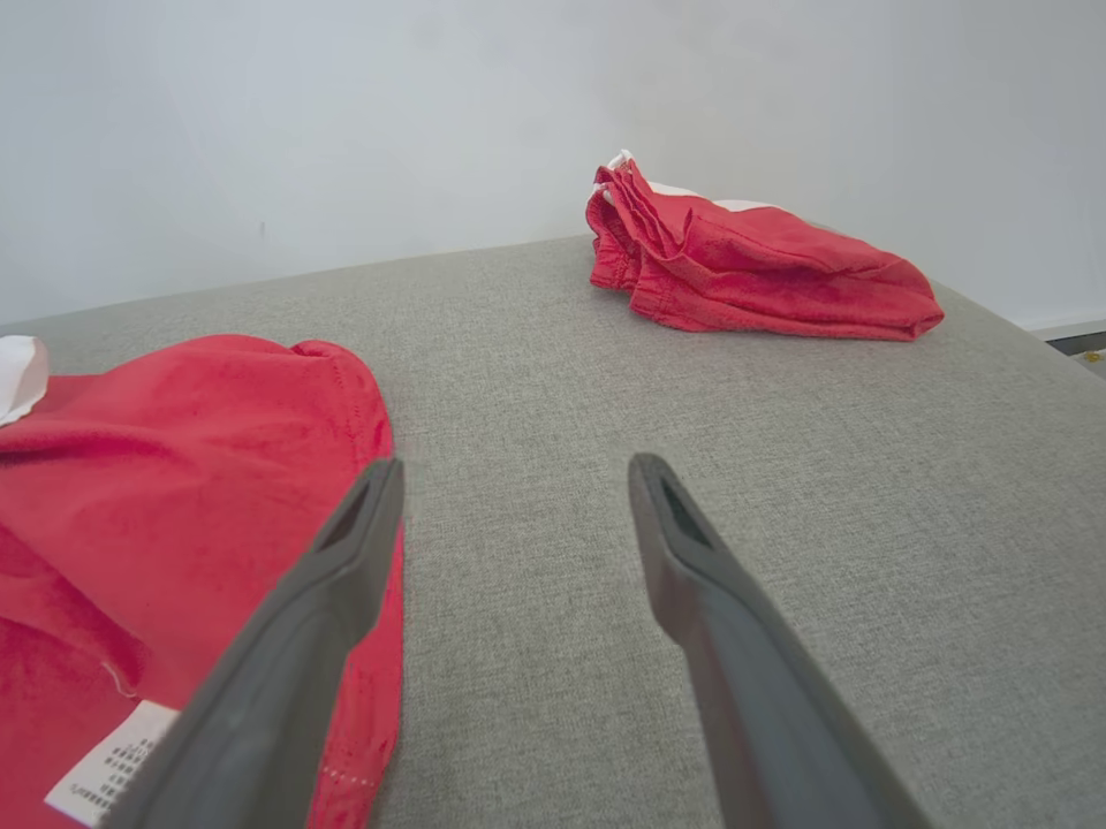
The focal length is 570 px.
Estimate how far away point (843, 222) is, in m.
0.648
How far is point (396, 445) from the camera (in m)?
0.236
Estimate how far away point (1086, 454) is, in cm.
22.2
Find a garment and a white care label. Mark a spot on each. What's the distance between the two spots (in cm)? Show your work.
Garment: pixel (726, 266), depth ~ 27.9 cm
White care label: pixel (86, 792), depth ~ 13.6 cm
Difference across the image ~ 26.6 cm
Depth difference = 27.9 - 13.6 = 14.3 cm
Straight-line distance = sqrt(difference across the image**2 + depth difference**2) = sqrt(26.6**2 + 14.3**2) = 30.2 cm
